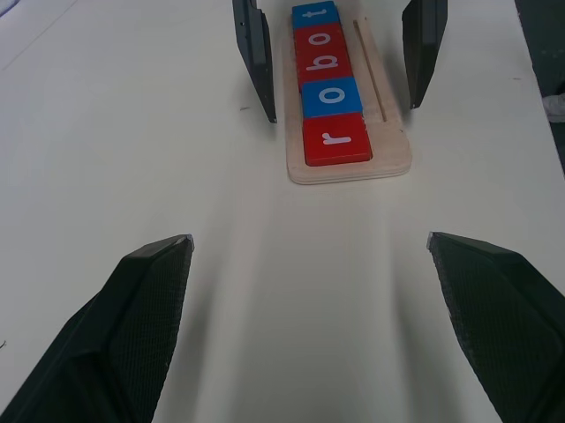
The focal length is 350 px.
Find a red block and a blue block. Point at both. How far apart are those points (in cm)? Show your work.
Red block: at (336, 140), depth ≈ 18.4 cm
Blue block: at (328, 97), depth ≈ 20.1 cm
Gap across the image ≈ 2.9 cm
Depth gap = 20.1 - 18.4 = 1.7 cm
Straight-line distance = √(gap across the image² + depth gap²) = √(2.9² + 1.7²) = 3.4 cm
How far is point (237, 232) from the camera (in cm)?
17.6
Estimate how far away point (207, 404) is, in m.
0.13
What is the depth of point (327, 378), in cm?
13.3
